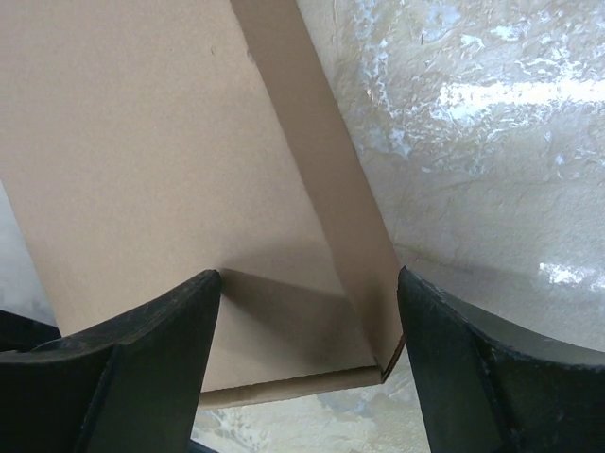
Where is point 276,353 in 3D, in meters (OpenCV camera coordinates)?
(-0.013, 0.047, 0.144)

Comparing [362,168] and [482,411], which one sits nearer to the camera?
[482,411]

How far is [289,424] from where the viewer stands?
0.237 m

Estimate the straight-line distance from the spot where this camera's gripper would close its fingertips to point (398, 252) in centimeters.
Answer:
5.5

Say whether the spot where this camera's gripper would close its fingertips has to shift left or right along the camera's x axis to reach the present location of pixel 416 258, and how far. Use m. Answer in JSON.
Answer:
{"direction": "right", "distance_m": 0.052}

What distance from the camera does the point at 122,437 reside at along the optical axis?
7.4cm

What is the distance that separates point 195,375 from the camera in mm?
116

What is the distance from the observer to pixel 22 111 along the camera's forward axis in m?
0.184

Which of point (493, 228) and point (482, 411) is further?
point (493, 228)

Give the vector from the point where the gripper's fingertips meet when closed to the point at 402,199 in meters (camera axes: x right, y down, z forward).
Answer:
(0.045, -0.033, 0.025)

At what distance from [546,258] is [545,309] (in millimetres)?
22

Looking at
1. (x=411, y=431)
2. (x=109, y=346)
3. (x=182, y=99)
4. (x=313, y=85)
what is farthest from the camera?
(x=411, y=431)

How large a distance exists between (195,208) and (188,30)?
65 mm

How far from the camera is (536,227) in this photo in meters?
0.152

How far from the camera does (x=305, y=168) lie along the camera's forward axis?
0.131 meters

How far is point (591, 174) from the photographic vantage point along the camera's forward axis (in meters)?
0.140

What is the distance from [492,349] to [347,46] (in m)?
0.150

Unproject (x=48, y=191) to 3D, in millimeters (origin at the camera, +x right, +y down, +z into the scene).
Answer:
(-134, -21, 188)

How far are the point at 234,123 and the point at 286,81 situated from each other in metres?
0.027

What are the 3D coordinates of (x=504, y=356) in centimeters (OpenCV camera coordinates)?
(3.5, 2.2, 6.6)

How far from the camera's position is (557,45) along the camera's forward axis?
0.137 metres

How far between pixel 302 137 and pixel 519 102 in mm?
88

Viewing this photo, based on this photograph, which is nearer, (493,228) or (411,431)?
(493,228)

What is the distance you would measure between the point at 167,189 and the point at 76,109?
0.063 m

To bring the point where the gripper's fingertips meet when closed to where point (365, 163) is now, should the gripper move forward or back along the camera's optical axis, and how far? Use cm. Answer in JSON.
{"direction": "forward", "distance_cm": 3.0}

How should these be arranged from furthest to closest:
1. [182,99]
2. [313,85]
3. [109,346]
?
[313,85], [182,99], [109,346]

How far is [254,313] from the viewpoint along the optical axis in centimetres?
14.5
